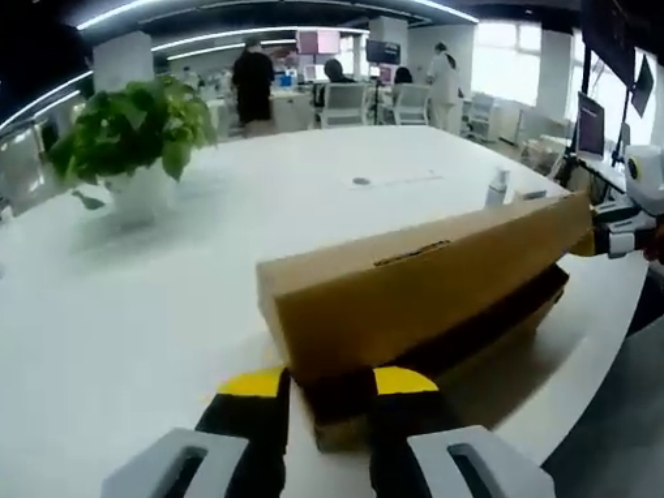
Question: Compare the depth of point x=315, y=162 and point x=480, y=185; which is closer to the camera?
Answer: point x=480, y=185

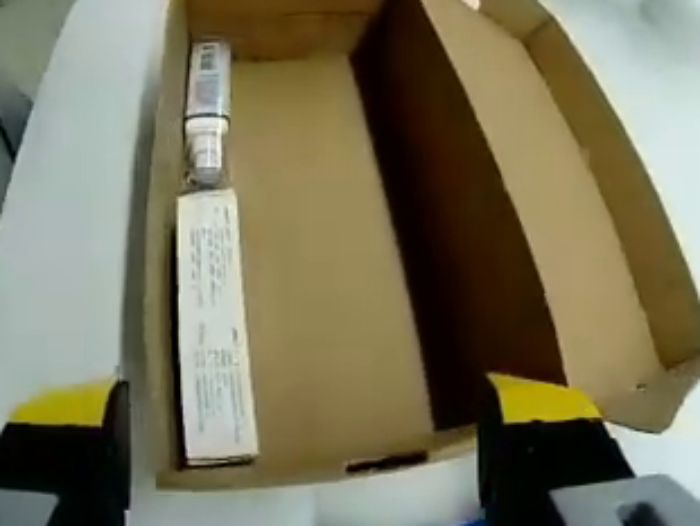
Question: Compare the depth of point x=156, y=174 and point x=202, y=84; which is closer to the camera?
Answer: point x=156, y=174

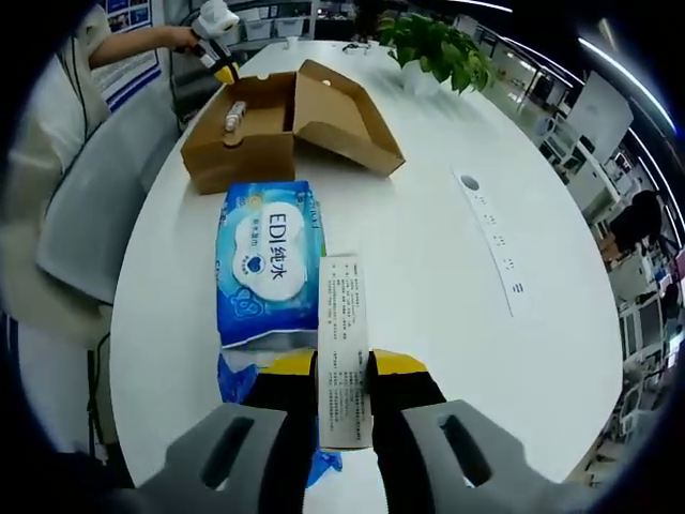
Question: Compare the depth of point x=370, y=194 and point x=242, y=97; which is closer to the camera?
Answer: point x=370, y=194

